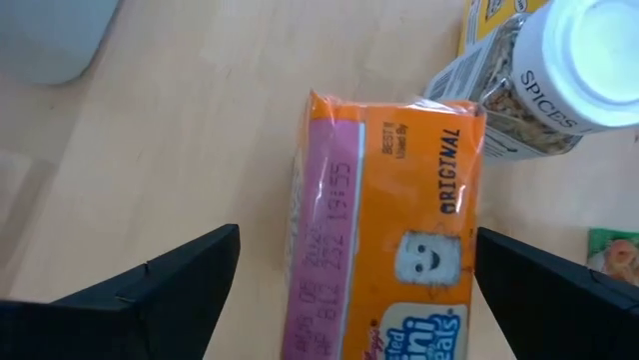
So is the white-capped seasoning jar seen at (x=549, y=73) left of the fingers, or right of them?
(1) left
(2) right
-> 2
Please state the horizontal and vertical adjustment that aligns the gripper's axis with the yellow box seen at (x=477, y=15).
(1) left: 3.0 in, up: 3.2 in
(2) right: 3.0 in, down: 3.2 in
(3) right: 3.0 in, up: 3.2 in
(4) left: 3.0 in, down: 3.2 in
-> 3
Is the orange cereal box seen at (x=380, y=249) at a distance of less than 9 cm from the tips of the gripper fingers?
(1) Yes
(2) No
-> 1
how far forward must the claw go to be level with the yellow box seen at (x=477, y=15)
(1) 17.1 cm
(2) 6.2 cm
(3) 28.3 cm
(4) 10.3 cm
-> 4
